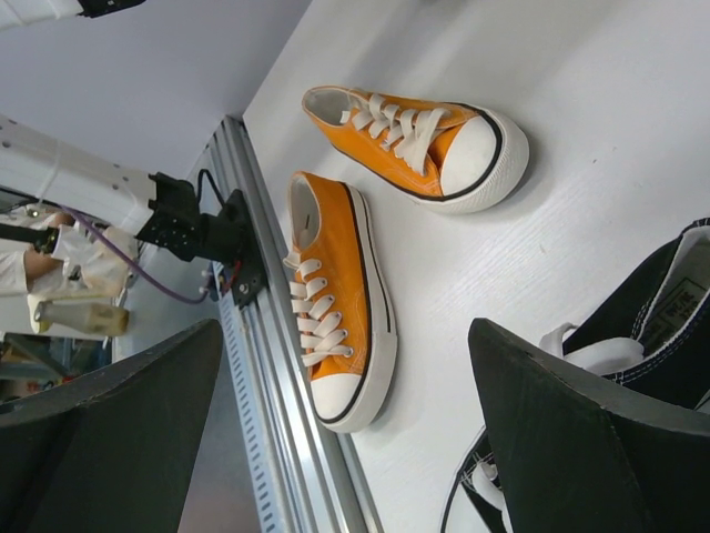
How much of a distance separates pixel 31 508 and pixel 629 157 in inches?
12.85

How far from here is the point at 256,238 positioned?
602 millimetres

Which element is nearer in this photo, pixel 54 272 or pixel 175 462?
pixel 175 462

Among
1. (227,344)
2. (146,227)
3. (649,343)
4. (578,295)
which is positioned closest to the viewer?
(649,343)

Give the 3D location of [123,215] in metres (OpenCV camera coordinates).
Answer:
(-0.265, -0.062, 0.495)

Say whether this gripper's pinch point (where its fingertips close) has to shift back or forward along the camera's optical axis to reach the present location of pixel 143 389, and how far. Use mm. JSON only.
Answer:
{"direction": "back", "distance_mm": 56}

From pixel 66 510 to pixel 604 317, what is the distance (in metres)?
0.244

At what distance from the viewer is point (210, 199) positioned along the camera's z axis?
0.768 meters

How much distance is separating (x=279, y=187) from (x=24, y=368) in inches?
134.07

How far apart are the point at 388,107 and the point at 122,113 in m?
0.584

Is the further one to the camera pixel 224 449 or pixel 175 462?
pixel 224 449

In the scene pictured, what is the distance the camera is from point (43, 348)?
3111mm

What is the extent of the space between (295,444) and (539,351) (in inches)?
15.67

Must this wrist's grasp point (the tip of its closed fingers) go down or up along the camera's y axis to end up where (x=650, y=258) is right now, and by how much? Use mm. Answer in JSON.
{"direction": "up", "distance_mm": 26}

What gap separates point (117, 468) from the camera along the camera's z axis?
0.270ft

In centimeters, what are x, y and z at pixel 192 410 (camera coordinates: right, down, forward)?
(-4.5, 3.9, 12.1)

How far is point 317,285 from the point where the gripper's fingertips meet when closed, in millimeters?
239

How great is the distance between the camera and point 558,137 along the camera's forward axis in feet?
1.030

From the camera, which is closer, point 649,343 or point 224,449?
point 649,343

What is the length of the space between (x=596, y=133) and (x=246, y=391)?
0.460 m

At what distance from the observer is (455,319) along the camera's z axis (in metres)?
0.346

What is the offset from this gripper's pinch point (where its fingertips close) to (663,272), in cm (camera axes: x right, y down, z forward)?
(14.4, -1.9, 4.6)

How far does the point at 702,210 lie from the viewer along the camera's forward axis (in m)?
0.241

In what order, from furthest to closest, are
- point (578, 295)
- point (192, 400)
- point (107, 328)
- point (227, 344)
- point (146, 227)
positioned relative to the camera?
point (107, 328), point (227, 344), point (146, 227), point (578, 295), point (192, 400)

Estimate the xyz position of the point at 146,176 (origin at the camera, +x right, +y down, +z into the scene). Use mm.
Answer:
(-250, -113, 520)

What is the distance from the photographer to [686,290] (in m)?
0.221

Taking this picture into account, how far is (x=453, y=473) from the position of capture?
31.9 centimetres
